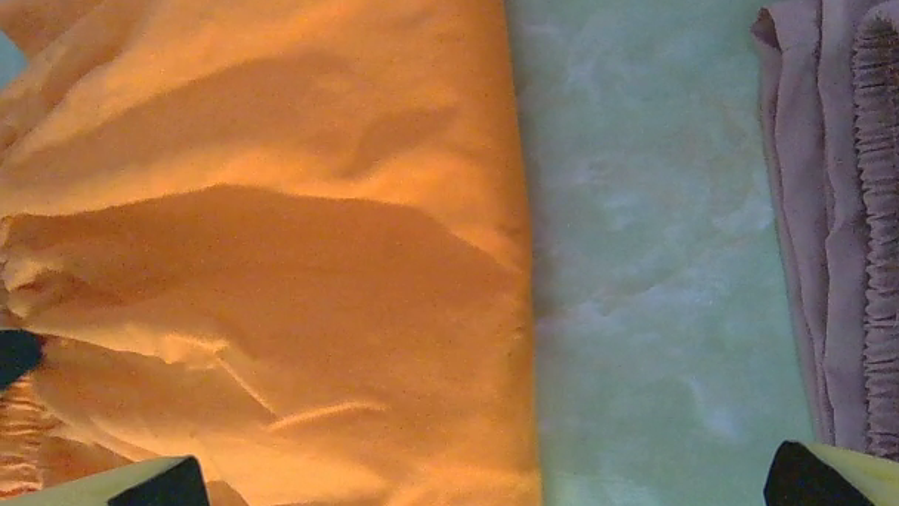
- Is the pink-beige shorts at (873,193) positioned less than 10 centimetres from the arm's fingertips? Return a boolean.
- False
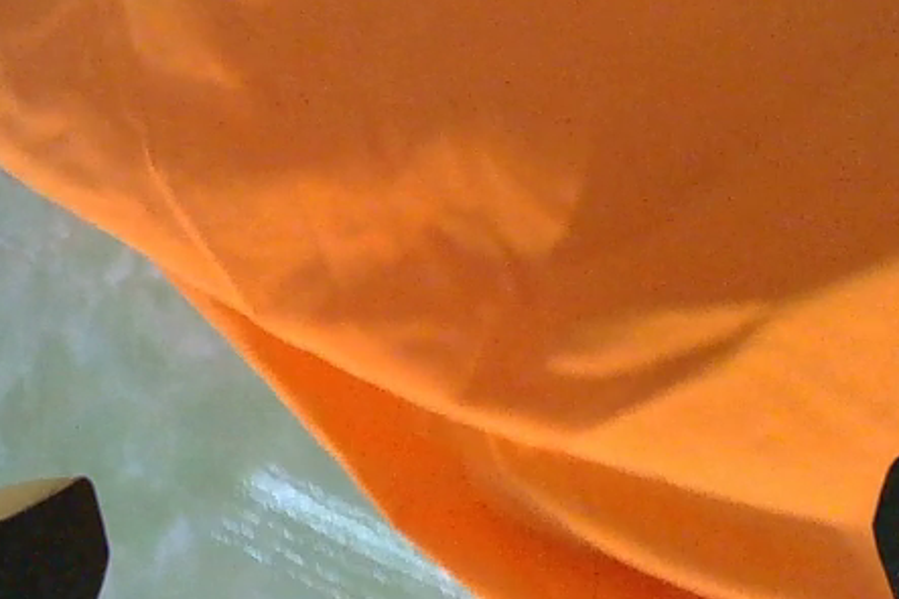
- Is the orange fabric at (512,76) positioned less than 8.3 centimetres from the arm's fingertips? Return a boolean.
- False
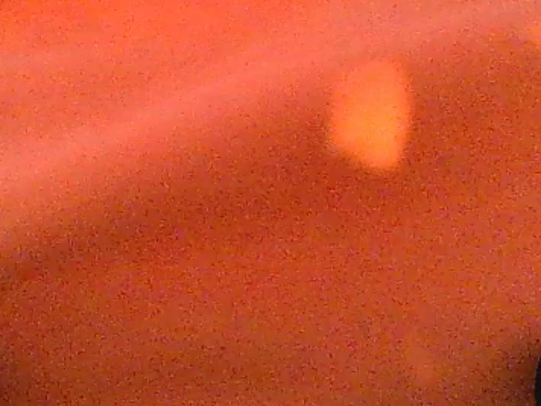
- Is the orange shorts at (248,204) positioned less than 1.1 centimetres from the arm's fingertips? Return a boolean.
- False
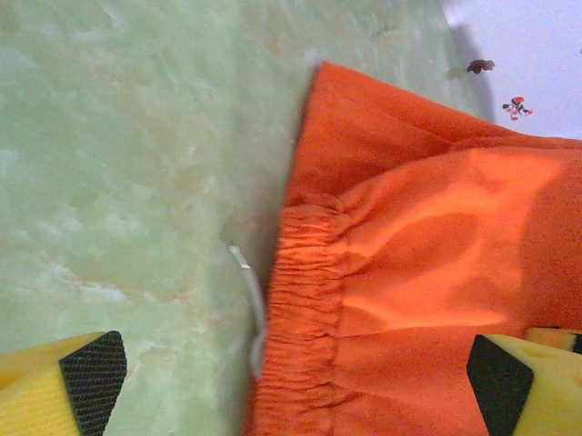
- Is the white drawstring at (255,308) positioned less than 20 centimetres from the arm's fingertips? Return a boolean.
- True
